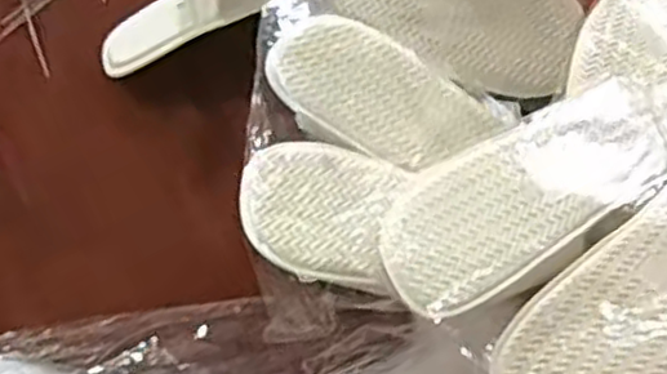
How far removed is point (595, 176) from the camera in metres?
0.55

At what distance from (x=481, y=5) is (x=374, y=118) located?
0.465 feet

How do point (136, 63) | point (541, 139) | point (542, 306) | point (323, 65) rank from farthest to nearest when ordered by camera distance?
1. point (136, 63)
2. point (323, 65)
3. point (541, 139)
4. point (542, 306)

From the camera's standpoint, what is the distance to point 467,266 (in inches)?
21.25

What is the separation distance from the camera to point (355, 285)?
555 mm

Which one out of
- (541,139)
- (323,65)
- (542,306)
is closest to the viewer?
(542,306)

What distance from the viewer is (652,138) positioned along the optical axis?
55.1 centimetres

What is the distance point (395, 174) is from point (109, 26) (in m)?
0.32

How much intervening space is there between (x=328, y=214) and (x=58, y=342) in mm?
206

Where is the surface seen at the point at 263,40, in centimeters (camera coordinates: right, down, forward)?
(-5.0, -10.8, 63.0)

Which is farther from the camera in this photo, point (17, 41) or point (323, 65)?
point (17, 41)

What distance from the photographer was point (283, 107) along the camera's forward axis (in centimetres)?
61.2

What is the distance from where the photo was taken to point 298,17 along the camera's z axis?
2.121ft

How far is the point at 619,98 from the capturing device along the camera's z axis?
58.9 cm

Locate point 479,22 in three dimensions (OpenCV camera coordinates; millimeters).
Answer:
(119, -135, 678)

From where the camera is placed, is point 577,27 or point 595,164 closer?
point 595,164

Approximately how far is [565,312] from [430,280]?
8.8 centimetres

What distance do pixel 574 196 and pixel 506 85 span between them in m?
0.15

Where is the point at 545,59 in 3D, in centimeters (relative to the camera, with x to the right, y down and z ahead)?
(17.3, -10.4, 67.1)

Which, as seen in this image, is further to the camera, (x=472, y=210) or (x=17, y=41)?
(x=17, y=41)

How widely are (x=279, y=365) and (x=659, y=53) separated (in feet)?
1.21

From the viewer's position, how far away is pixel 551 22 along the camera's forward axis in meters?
0.68

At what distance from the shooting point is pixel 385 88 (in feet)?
2.11
